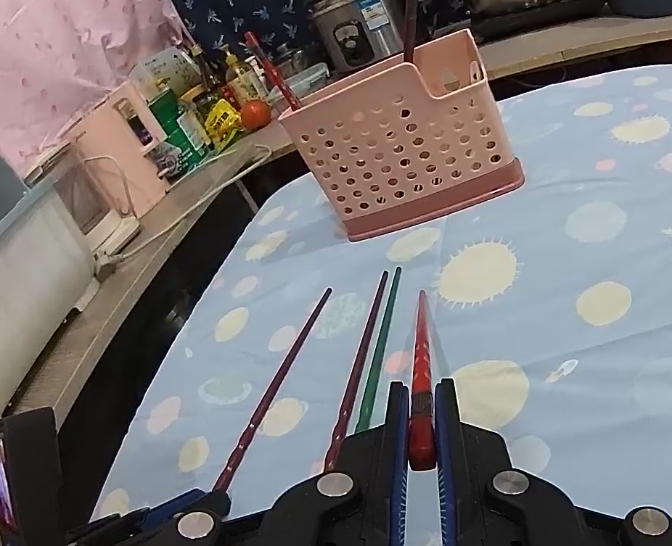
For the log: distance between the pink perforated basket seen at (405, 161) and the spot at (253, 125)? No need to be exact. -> approx. 0.75 m
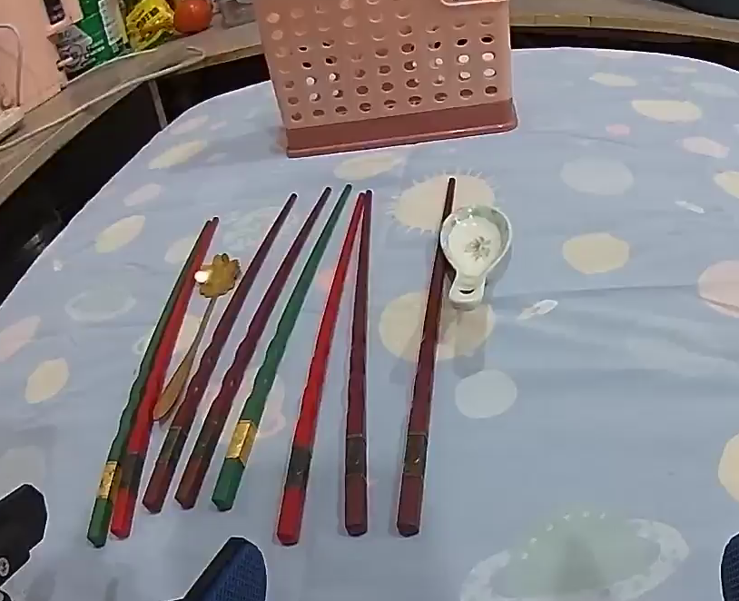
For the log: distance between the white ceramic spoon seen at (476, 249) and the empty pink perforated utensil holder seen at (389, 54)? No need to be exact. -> approx. 0.18 m
